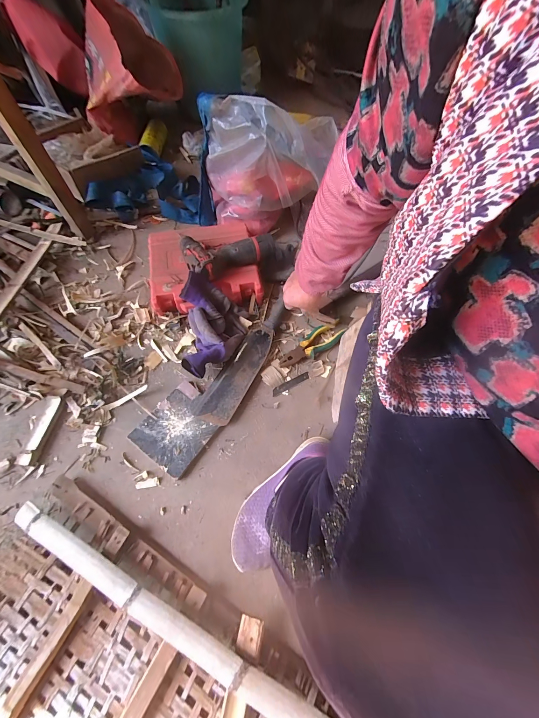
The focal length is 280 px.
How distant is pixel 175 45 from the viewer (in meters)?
1.023

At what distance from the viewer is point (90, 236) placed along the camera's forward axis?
2.637 ft

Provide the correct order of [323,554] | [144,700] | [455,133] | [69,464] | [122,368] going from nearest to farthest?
1. [455,133]
2. [323,554]
3. [144,700]
4. [69,464]
5. [122,368]

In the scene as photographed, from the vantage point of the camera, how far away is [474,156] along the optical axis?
0.348 feet

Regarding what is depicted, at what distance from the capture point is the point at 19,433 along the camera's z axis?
0.554 metres

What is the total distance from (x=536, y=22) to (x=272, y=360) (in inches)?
22.23

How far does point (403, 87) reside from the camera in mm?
151

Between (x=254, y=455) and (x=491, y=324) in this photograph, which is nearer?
(x=491, y=324)

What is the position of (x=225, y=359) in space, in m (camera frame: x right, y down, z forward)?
(-0.093, 0.000, 0.597)

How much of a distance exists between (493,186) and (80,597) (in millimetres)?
636

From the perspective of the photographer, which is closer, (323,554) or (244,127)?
(323,554)

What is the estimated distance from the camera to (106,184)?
0.823 meters

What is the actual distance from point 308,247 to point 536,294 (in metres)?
0.335

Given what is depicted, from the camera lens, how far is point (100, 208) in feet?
2.801

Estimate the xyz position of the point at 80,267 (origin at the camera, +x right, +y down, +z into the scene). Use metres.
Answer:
(-0.511, -0.248, 0.763)

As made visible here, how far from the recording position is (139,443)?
543 mm

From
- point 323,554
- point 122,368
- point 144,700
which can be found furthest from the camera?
point 122,368

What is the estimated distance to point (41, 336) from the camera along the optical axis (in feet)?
2.106

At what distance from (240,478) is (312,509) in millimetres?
374

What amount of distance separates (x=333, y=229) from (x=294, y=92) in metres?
1.321

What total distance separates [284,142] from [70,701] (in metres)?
0.992

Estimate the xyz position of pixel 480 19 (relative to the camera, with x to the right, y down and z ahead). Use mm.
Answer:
(76, -123, 102)

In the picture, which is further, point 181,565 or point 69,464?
point 69,464
